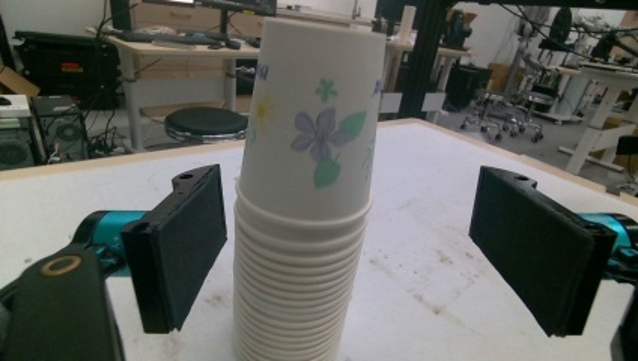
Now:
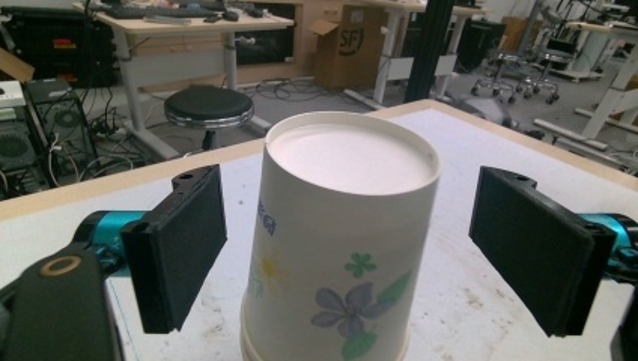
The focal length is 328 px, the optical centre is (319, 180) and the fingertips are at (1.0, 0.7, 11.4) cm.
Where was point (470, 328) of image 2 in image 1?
[440, 278]
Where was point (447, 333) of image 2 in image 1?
[419, 280]
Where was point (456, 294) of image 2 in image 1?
[429, 253]
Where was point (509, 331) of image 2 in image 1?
[475, 282]
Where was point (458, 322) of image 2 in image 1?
[429, 273]
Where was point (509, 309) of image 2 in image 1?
[476, 266]
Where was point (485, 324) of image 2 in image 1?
[454, 275]
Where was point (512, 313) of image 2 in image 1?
[479, 269]
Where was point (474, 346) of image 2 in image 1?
[443, 290]
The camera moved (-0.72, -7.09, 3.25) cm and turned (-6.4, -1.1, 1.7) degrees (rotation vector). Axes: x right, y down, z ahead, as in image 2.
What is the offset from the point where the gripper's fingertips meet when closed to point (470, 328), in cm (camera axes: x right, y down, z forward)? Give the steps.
Same point in image 1: (440, 278)
Lens distortion: small
Without the rotation = (440, 278) rotated by (6.4, 1.1, -1.7) degrees = (446, 236)
Shift in y = 236 - 328 = -92 px
Pixels from centre = 236 - 180 = 56 px
Depth = (focal length × move down - pixels from centre × move ahead) / shift = (328 × (-7.09) - 56 × 3.25) / (-92) = (-2325.52 - 182) / (-92) = -2507.52 / (-92) = 27.3 cm
Right of the camera ≈ 12.7 cm
Down from the camera ≈ 12.5 cm
From the fingertips = (right, down, depth) - fingertips = (12.7, 12.5, 27.3) - (1.0, 0.7, 11.4) = (11.7, 11.8, 15.9) cm
Between the fingers? no
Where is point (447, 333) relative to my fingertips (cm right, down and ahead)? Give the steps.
Same point in image 1: (419, 280)
Lens distortion: small
Without the rotation = (419, 280) rotated by (6.4, 1.1, -1.7) degrees = (425, 239)
Shift in y = 239 - 333 = -94 px
Pixels from centre = 239 - 180 = 59 px
Depth = (focal length × move down - pixels from centre × move ahead) / shift = (328 × (-7.09) - 59 × 3.25) / (-94) = (-2325.52 - 191.75) / (-94) = -2517.27 / (-94) = 26.8 cm
Right of the camera ≈ 10.6 cm
Down from the camera ≈ 12.6 cm
From the fingertips = (right, down, depth) - fingertips = (10.6, 12.6, 26.8) - (1.0, 0.7, 11.4) = (9.6, 11.9, 15.4) cm
Between the fingers? no
